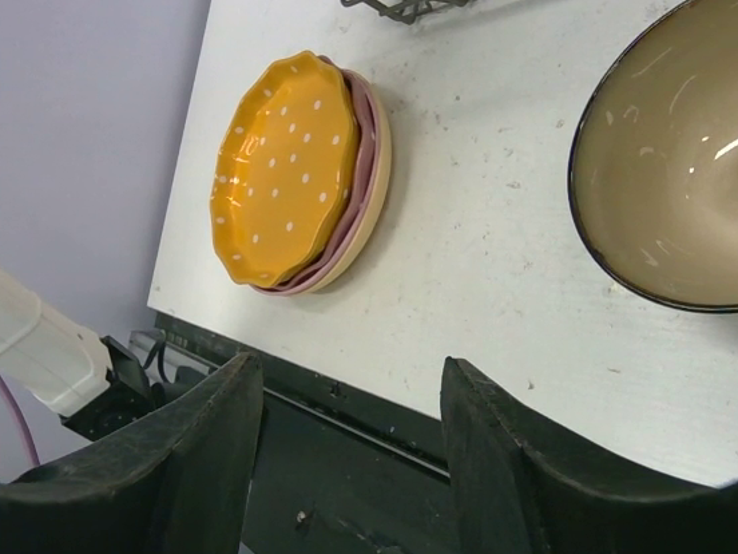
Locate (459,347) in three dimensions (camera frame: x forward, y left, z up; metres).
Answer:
(0.377, -0.058, -0.046)

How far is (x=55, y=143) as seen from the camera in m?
0.74

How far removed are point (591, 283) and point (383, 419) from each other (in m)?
0.18

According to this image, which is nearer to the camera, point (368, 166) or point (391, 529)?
point (391, 529)

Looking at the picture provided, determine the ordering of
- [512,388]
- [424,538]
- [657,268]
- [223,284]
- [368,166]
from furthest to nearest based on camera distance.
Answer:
[223,284], [368,166], [424,538], [512,388], [657,268]

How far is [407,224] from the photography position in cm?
43.6

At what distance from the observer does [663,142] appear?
265 millimetres

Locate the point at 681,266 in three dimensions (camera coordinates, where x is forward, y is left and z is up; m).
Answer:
(0.246, -0.132, 0.004)

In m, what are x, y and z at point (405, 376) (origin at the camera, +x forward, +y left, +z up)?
(0.408, -0.026, -0.070)

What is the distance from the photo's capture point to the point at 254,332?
578mm

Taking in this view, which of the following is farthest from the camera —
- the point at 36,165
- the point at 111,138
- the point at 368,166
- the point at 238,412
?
the point at 111,138

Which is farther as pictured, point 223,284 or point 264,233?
point 223,284

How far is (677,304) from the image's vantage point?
0.701 feet

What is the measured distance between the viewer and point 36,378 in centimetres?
46.0

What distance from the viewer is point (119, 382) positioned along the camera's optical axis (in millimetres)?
501

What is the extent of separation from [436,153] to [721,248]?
0.705 ft

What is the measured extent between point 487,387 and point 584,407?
21.4 cm

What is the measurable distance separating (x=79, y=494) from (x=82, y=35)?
0.85 m

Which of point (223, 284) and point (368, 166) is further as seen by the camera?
point (223, 284)

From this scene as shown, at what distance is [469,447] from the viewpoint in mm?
107

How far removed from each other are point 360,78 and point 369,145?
6.4 cm

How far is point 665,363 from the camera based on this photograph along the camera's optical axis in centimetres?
27.8

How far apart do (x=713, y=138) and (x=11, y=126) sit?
2.486 ft
